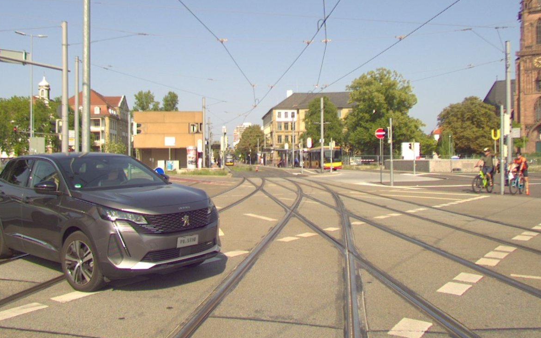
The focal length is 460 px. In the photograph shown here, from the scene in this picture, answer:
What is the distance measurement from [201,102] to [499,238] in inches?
1432

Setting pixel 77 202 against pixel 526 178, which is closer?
pixel 77 202

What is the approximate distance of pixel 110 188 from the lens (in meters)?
5.67

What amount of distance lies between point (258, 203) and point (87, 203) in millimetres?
11454

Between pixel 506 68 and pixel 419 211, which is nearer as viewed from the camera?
pixel 419 211

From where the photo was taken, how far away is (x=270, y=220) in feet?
38.3

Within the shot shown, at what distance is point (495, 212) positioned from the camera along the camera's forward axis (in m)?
13.5

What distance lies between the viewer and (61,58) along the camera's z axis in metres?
18.7

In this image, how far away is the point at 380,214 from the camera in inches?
510

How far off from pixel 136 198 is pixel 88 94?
8197 millimetres

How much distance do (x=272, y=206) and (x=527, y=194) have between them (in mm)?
11512

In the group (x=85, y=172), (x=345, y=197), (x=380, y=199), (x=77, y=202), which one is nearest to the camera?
(x=77, y=202)

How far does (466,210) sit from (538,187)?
550 inches

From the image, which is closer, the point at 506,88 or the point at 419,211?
the point at 419,211

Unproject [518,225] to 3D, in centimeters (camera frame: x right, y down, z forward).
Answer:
(537, 118, 1066)

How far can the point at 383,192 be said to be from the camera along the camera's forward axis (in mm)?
22087

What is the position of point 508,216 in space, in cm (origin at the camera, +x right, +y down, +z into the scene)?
(614, 118, 1273)

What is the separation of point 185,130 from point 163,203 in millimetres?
55513

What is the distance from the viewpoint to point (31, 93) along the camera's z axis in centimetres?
3782

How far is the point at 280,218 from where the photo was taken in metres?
12.2

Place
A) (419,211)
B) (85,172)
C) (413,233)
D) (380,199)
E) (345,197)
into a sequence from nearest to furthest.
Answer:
(85,172) → (413,233) → (419,211) → (380,199) → (345,197)

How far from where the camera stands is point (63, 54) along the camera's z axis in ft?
61.2

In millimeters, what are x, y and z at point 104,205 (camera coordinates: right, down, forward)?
(-1890, 401, 5088)
